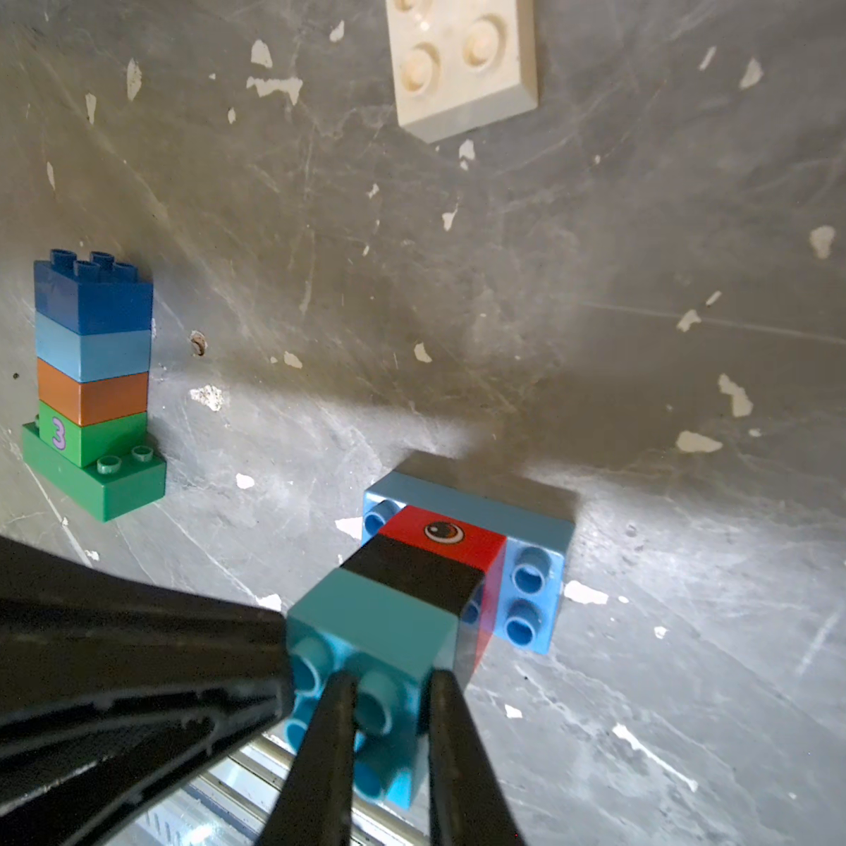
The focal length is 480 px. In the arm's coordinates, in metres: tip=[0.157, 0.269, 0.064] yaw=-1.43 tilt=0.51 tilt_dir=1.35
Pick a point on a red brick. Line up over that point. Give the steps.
Red brick: at (437, 534)
Going straight down, the gripper lands at: (385, 696)
Error right in the picture: about -0.004 m
Error up in the picture: about 0.016 m
Picture right, in the arm's axes = (cos(yaw), sin(yaw)) = (cos(-1.43), sin(-1.43)) = (0.140, -0.990)
Picture up, in the arm's axes = (-sin(yaw), cos(yaw)) = (0.990, 0.140)
Move = error right * picture right + error up * picture up = -0.004 * (0.140, -0.990) + 0.016 * (0.990, 0.140) = (0.015, 0.006) m
Goal = tip + move = (0.157, 0.269) + (0.015, 0.006) = (0.172, 0.275) m
Length of the move = sqrt(0.015^2 + 0.006^2) = 0.016 m
Lined up already (within 0.02 m)? 0.016 < 0.02, so yes
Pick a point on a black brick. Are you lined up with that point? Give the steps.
Black brick: at (415, 579)
Going straight down, the gripper lands at: (385, 696)
Error right in the picture: about -0.001 m
Error up in the picture: about 0.014 m
Picture right, in the arm's axes = (cos(yaw), sin(yaw)) = (cos(-1.43), sin(-1.43)) = (0.140, -0.990)
Picture up, in the arm's axes = (-sin(yaw), cos(yaw)) = (0.990, 0.140)
Move = error right * picture right + error up * picture up = -0.001 * (0.140, -0.990) + 0.014 * (0.990, 0.140) = (0.014, 0.003) m
Goal = tip + move = (0.157, 0.269) + (0.014, 0.003) = (0.171, 0.272) m
Length of the move = sqrt(0.014^2 + 0.003^2) = 0.014 m
Lined up (within 0.02 m)? 0.014 < 0.02, so yes
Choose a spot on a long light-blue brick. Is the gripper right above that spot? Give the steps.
Long light-blue brick: at (533, 579)
Going straight down, the gripper lands at: (385, 696)
Error right in the picture: about 0.020 m
Error up in the picture: about 0.003 m
Picture right, in the arm's axes = (cos(yaw), sin(yaw)) = (cos(-1.43), sin(-1.43)) = (0.140, -0.990)
Picture up, in the arm's axes = (-sin(yaw), cos(yaw)) = (0.990, 0.140)
Move = error right * picture right + error up * picture up = 0.020 * (0.140, -0.990) + 0.003 * (0.990, 0.140) = (0.006, -0.019) m
Goal = tip + move = (0.157, 0.269) + (0.006, -0.019) = (0.163, 0.250) m
Length of the move = sqrt(0.006^2 + (-0.019)^2) = 0.01992 m
Lined up (within 0.02 m)? 0.01992 < 0.02, so yes
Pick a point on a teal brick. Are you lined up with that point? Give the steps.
Teal brick: at (372, 623)
Going straight down, the gripper lands at: (385, 696)
Error right in the picture: about -0.003 m
Error up in the picture: about 0.015 m
Picture right, in the arm's axes = (cos(yaw), sin(yaw)) = (cos(-1.43), sin(-1.43)) = (0.140, -0.990)
Picture up, in the arm's axes = (-sin(yaw), cos(yaw)) = (0.990, 0.140)
Move = error right * picture right + error up * picture up = -0.003 * (0.140, -0.990) + 0.015 * (0.990, 0.140) = (0.014, 0.005) m
Goal = tip + move = (0.157, 0.269) + (0.014, 0.005) = (0.171, 0.274) m
Length of the move = sqrt(0.014^2 + 0.005^2) = 0.015 m
Lined up (within 0.02 m)? 0.015 < 0.02, so yes
